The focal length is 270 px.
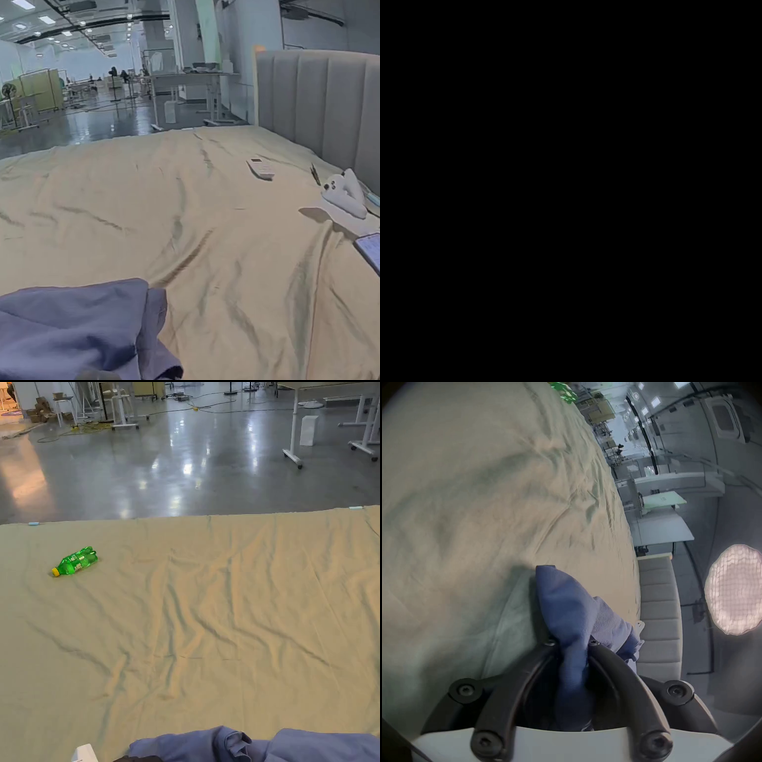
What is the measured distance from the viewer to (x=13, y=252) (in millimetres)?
402

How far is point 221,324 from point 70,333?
17.6 centimetres

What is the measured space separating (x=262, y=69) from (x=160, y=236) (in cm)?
101.6

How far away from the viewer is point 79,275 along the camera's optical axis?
14.16 inches

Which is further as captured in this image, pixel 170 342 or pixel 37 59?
pixel 37 59

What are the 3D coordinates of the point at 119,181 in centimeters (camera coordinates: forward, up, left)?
(68.7, 2.3, 17.9)

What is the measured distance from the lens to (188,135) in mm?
1131

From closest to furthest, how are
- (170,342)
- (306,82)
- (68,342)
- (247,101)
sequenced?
(68,342), (170,342), (306,82), (247,101)

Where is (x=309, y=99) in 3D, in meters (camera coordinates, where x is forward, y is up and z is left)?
(0.894, 0.323, -0.426)

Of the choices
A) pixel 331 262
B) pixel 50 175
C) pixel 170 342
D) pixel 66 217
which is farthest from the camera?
pixel 50 175

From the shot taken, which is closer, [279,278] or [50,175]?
[279,278]

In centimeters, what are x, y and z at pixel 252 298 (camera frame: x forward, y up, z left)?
(33.9, -13.4, -8.8)

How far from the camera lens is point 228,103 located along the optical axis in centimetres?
459.8

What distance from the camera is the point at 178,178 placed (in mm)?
701

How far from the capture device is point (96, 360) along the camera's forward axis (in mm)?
196

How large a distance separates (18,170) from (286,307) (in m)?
0.944

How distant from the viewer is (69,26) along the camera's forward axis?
6073mm

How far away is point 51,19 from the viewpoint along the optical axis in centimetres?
583.7

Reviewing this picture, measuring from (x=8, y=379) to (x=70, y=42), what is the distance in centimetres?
786.5

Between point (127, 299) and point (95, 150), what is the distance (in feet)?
2.699

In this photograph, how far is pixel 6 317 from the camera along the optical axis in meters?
0.225

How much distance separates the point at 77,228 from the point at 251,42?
138.47 inches

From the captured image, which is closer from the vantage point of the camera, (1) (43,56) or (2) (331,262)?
(2) (331,262)
